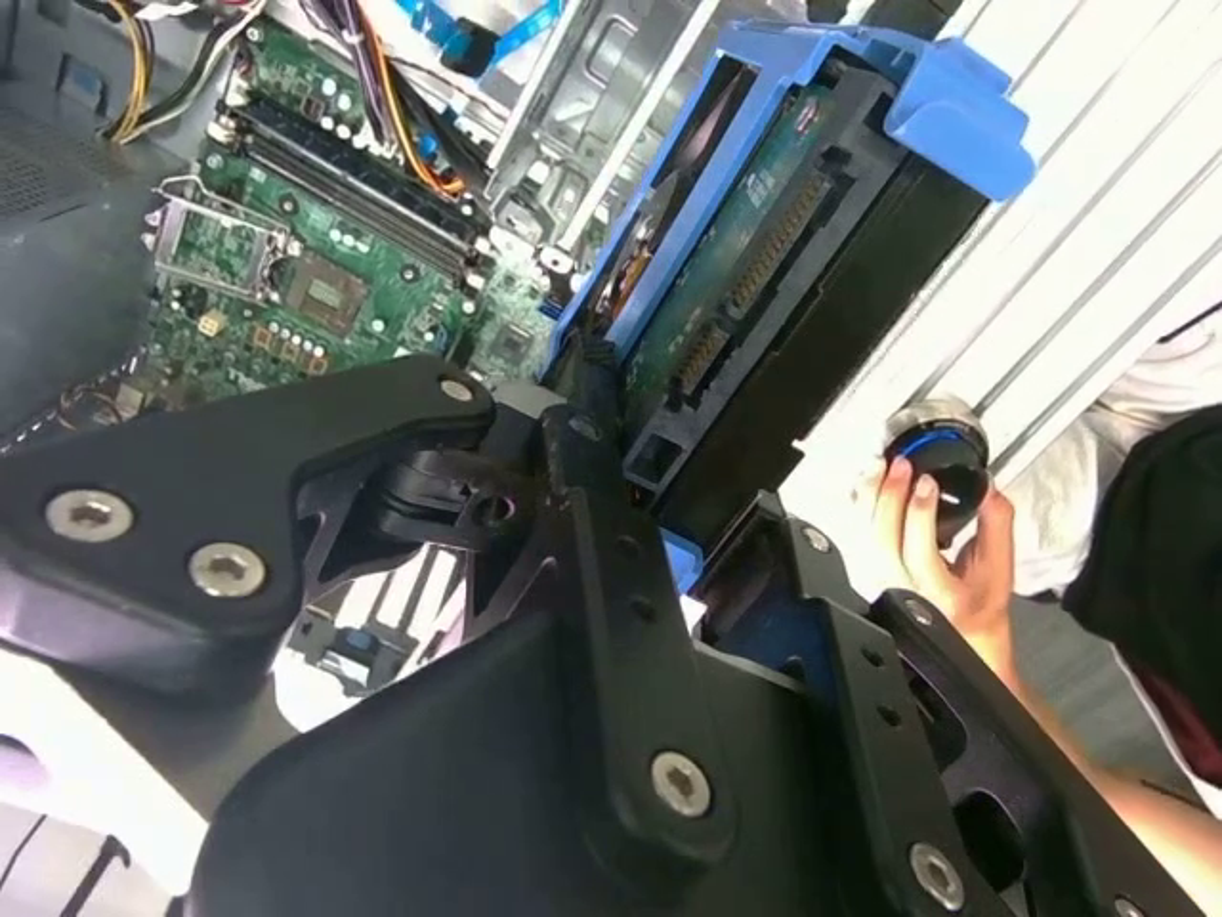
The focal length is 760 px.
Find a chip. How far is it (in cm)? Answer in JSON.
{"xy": [329, 295], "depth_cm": 44.8}
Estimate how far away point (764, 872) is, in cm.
6.6
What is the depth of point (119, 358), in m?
0.464
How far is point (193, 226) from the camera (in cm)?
42.4
